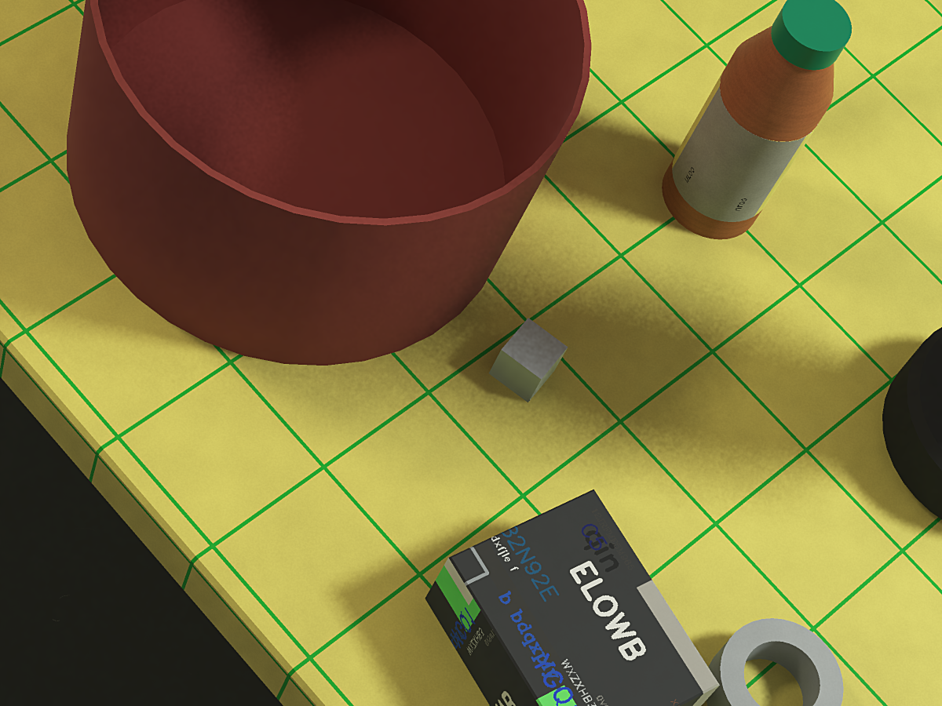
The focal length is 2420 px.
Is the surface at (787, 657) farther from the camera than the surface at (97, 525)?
No.
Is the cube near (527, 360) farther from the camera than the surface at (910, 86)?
No.
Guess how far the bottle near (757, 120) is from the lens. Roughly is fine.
Looks like 101cm.
